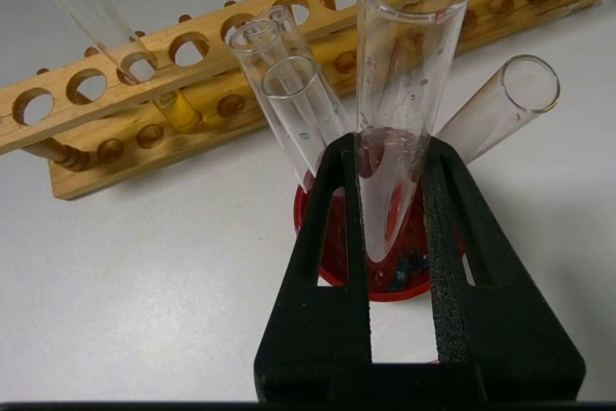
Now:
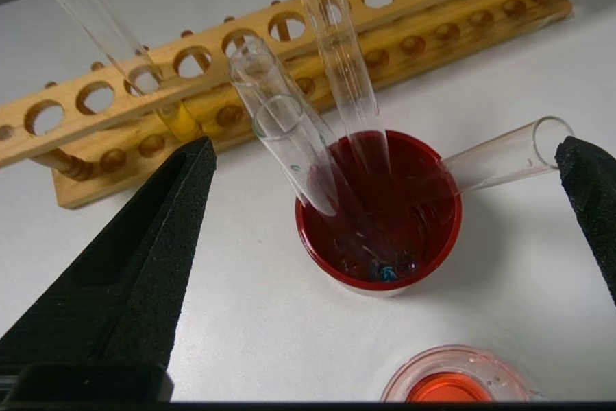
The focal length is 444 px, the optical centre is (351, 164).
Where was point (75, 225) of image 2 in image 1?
[72, 216]
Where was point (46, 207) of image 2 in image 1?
[43, 198]
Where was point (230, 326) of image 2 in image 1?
[228, 326]
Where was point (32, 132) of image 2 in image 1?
[21, 122]
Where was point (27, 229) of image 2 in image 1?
[23, 220]
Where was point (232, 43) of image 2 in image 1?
[233, 28]
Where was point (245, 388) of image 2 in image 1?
[242, 391]
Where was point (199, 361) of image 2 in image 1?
[196, 361]
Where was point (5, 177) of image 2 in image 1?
[1, 165]
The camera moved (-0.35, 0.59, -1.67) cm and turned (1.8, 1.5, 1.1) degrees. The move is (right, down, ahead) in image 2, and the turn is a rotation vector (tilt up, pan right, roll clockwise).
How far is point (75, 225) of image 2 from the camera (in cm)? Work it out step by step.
Same point in image 1: (72, 216)
Lens distortion: small
Without the rotation = (72, 216) rotated by (-1.8, -1.5, -1.1) degrees = (55, 237)
Parallax in x = 55 - 75 = -20 px
Pixels from centre = 55 - 351 = -296 px
Depth = (focal length · move right - pixels from centre · move ahead) / parallax = (444 · (-0.35) - (-296) · (-1.67)) / (-20) = (-155.4 - 494.32) / (-20) = -649.72 / (-20) = 32.5 cm
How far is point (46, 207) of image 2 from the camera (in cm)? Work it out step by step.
Same point in image 1: (43, 198)
Lens distortion: small
Without the rotation = (43, 198) rotated by (-1.8, -1.5, -1.1) degrees = (25, 219)
Parallax in x = 25 - 46 = -21 px
Pixels from centre = 25 - 351 = -326 px
Depth = (focal length · move right - pixels from centre · move ahead) / parallax = (444 · (-0.35) - (-326) · (-1.67)) / (-21) = (-155.4 - 544.42) / (-21) = -699.82 / (-21) = 33.3 cm
